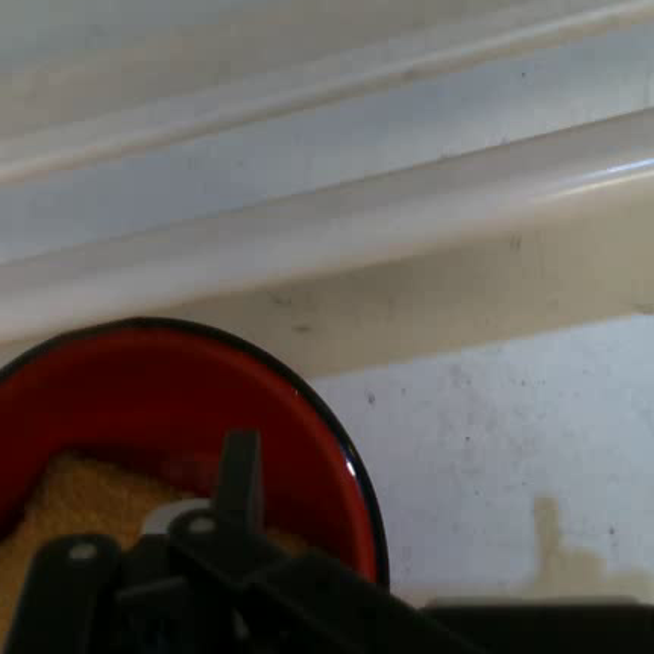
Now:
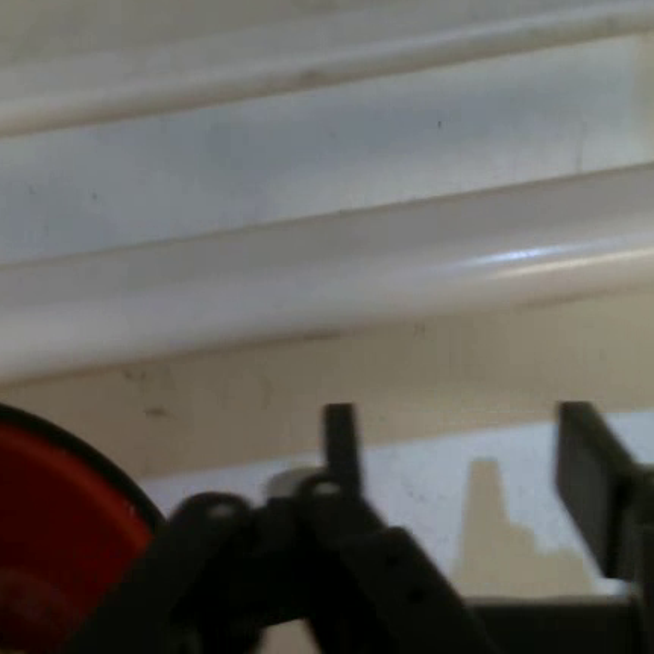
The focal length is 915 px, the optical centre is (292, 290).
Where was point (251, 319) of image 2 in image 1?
[382, 236]
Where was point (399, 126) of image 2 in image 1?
[489, 80]
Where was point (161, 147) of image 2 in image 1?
[291, 115]
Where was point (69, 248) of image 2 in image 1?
[224, 202]
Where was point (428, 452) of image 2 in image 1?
[527, 348]
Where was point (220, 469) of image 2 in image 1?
[358, 370]
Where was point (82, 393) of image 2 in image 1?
[244, 317]
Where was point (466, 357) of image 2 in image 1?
[556, 268]
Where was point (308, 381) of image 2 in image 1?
[424, 296]
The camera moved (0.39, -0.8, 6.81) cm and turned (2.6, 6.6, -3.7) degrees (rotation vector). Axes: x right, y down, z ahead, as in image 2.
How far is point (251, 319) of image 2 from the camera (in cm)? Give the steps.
Match in image 1: (382, 236)
Lens distortion: small
With the camera's turn undone = (382, 236) rotated by (-2.6, -6.6, 3.7) degrees = (278, 280)
Parallax in y = 280 − 319 = -39 px
Pixels from centre = 280 − 290 = -10 px
Depth = (focal length × move down − pixels from centre × move ahead) ÷ parallax = (915 × (-0.8) − (-10) × 6.81) ÷ (-39) = (-732 − (-68.1)) ÷ (-39) = -663.9 ÷ (-39) = 17.0 cm
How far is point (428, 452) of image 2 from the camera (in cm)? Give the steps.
Match in image 1: (527, 348)
Lens distortion: small
With the camera's turn undone = (527, 348) rotated by (-2.6, -6.6, 3.7) degrees = (413, 400)
Parallax in y = 400 − 452 = -52 px
Pixels from centre = 400 − 290 = 110 px
Depth = (focal length × move down − pixels from centre × move ahead) ÷ parallax = (915 × (-0.8) − 110 × 6.81) ÷ (-52) = (-732 − 749.1) ÷ (-52) = -1481.1 ÷ (-52) = 28.5 cm
